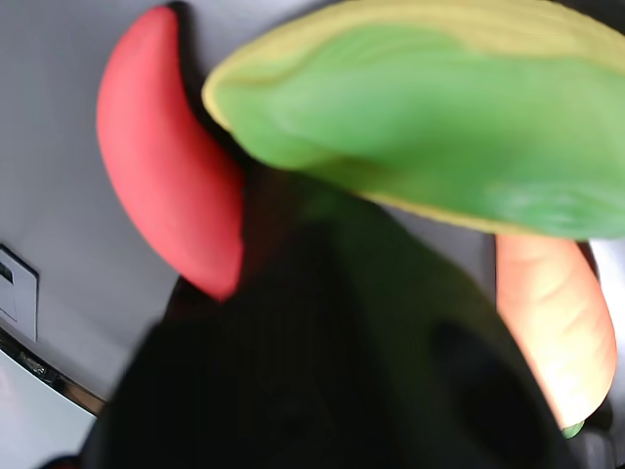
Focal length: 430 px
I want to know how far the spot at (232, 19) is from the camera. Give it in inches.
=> From the lens, the spot at (232, 19) is about 3.5 inches away.
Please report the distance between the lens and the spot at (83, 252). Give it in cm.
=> The spot at (83, 252) has a depth from the camera of 16.8 centimetres.
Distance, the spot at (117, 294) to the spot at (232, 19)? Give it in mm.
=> The vector from the spot at (117, 294) to the spot at (232, 19) has a length of 144 millimetres.
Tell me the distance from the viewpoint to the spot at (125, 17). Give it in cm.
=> The distance from the camera to the spot at (125, 17) is 9.2 centimetres.
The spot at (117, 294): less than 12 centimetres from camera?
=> No.
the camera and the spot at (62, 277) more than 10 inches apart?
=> No.
